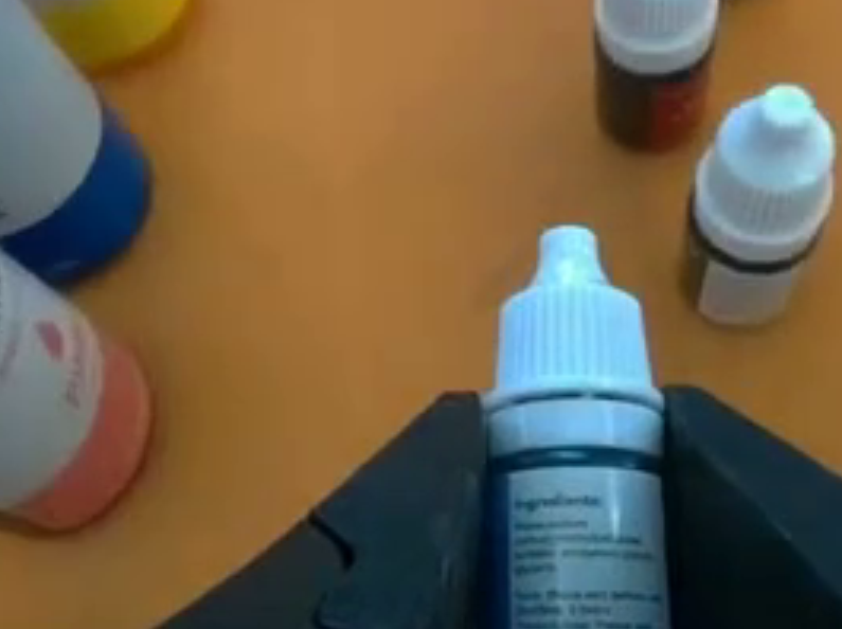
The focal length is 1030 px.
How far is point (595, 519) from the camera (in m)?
0.09
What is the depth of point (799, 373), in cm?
15.9
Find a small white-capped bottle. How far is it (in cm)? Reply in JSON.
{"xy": [764, 169], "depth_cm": 12.8}
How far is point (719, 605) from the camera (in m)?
0.08
